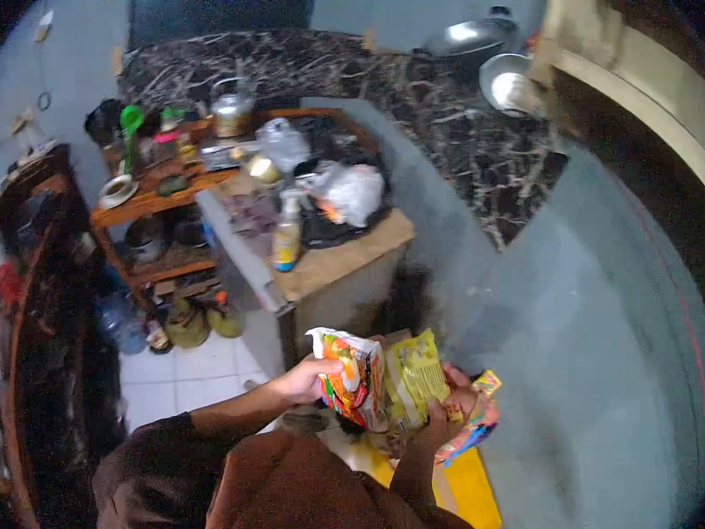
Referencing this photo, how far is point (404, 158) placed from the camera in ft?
3.976

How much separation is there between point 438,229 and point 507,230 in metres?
0.347

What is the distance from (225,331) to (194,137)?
1071 millimetres

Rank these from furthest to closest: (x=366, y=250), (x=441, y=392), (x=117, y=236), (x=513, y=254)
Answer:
(x=117, y=236), (x=513, y=254), (x=366, y=250), (x=441, y=392)

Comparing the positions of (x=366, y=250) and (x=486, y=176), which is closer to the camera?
(x=366, y=250)

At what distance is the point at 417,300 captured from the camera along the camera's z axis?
4.092 feet

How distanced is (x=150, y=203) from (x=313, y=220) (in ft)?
3.232

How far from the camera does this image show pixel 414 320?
1292 mm

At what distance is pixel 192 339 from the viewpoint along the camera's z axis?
53.05 inches

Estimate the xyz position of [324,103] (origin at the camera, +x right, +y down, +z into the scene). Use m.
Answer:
(-0.169, -1.003, 1.472)

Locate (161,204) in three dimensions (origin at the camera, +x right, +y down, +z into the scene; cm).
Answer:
(-85.2, -27.6, 97.0)

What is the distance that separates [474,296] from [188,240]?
1.353 m

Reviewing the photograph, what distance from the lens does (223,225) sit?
0.613m

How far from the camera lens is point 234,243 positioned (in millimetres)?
595

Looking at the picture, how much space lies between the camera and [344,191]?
0.561m

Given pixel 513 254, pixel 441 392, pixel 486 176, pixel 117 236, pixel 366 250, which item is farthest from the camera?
pixel 117 236

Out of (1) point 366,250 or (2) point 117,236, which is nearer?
(1) point 366,250

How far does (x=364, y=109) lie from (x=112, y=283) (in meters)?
1.853

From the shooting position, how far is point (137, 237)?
1.130 meters

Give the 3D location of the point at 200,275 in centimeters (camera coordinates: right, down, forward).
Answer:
(-81.1, 5.6, 128.7)

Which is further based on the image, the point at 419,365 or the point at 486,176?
the point at 486,176

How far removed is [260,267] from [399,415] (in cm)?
41.1

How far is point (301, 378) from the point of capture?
1.046 ft
